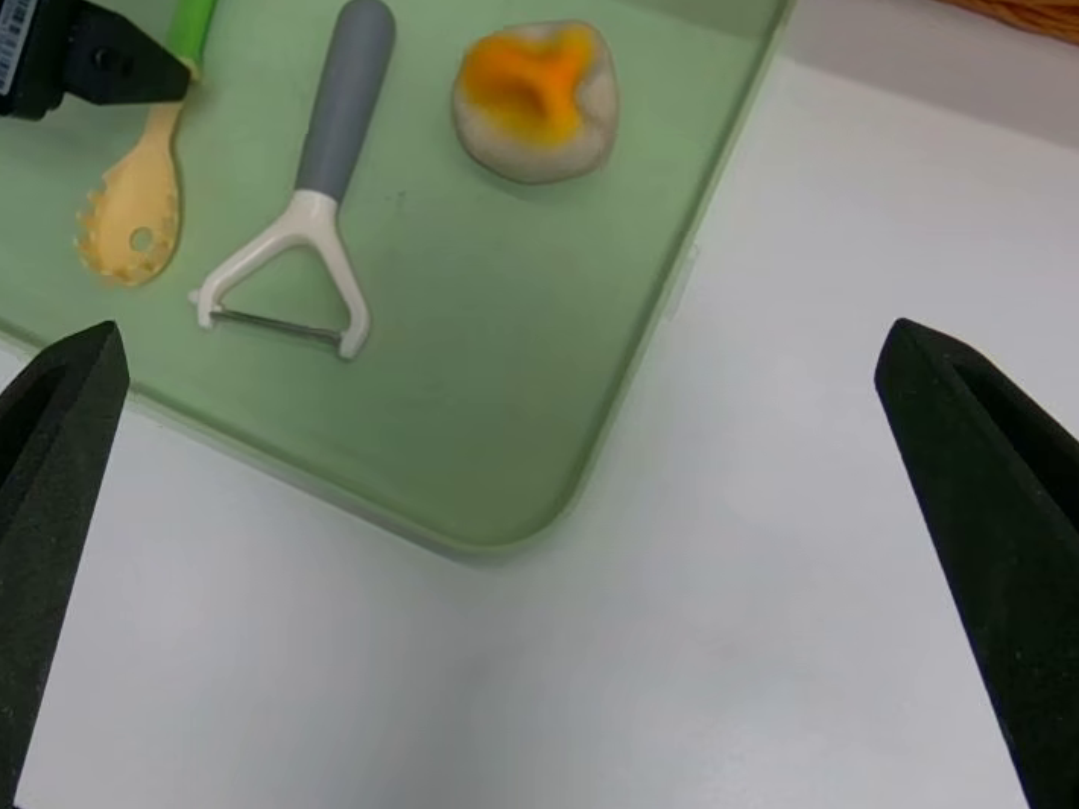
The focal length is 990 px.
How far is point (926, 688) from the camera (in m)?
0.306
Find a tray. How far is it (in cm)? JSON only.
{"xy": [442, 429], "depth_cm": 35.3}
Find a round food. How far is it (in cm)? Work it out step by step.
Location: (537, 95)
Endpoints: (455, 114), (618, 93)
Size in the image = √((618 - 455)² + (114 - 93)²) = 164 px
True size ≈ 5.8 cm
Distance from the camera = focal length × true size / size in the image = 990 × 5.8 / 164 = 35.0 cm
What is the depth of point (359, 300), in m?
0.364
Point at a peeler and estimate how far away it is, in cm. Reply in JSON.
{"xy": [362, 37], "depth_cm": 38.0}
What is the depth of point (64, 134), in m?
0.414
